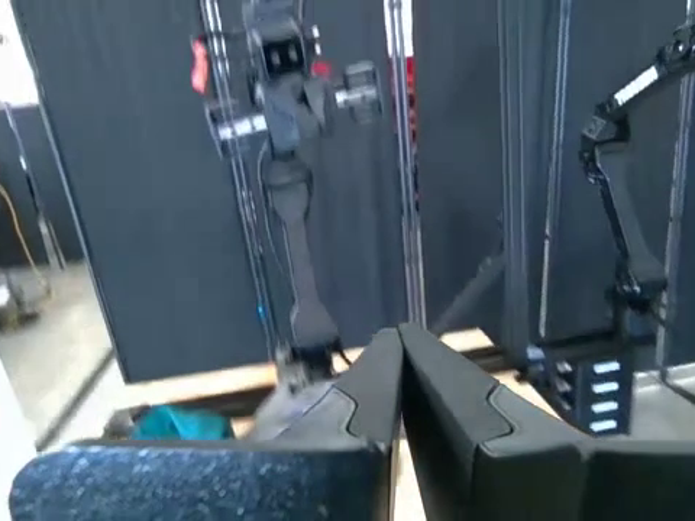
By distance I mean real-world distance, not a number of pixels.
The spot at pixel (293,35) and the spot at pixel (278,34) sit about 1.4 centimetres from each other.
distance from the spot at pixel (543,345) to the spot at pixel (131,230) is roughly 114.7 centimetres
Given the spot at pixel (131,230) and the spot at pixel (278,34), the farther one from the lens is the spot at pixel (131,230).
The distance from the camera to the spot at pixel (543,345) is 87.7 centimetres.
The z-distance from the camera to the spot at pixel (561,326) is 96.0 centimetres.
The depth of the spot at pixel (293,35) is 45.4 centimetres.
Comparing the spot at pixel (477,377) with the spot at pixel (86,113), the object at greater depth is the spot at pixel (86,113).
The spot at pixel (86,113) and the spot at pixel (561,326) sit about 129.4 centimetres from each other.
